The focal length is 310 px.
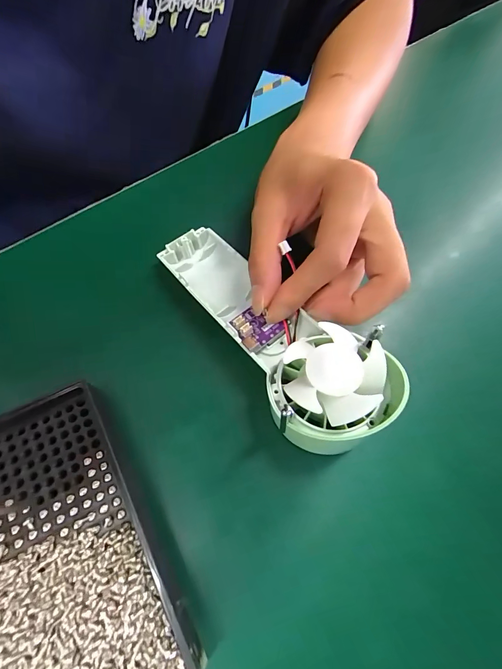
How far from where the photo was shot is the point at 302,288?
0.173m

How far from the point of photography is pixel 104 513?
14.7 centimetres

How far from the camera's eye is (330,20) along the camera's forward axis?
282 millimetres

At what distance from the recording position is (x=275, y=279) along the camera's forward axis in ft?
0.583

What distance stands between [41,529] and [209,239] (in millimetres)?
191

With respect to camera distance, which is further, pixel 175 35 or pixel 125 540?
pixel 175 35

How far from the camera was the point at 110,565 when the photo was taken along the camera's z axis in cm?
13.4

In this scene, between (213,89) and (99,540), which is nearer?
(99,540)

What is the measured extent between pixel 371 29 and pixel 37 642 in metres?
0.455

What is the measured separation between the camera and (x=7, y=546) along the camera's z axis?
139 mm

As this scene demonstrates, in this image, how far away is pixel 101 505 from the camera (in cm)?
14.9

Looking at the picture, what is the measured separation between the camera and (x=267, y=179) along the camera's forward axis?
0.647 feet

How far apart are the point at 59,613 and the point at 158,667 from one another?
0.044 metres

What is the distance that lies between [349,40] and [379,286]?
0.255 meters

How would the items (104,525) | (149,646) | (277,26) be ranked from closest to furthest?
1. (149,646)
2. (104,525)
3. (277,26)

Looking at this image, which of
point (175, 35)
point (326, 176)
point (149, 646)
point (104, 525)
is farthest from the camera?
point (175, 35)

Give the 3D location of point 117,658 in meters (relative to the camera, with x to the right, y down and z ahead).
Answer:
(-0.050, 0.122, 0.119)

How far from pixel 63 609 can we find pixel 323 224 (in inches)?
8.08

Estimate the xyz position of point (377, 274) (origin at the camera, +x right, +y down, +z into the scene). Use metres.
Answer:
(0.066, -0.031, 0.163)

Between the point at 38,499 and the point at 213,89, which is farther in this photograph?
the point at 213,89

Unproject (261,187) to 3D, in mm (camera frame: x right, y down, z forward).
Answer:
(7, -92, 196)

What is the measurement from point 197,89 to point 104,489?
0.296m

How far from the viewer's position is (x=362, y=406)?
0.132 meters
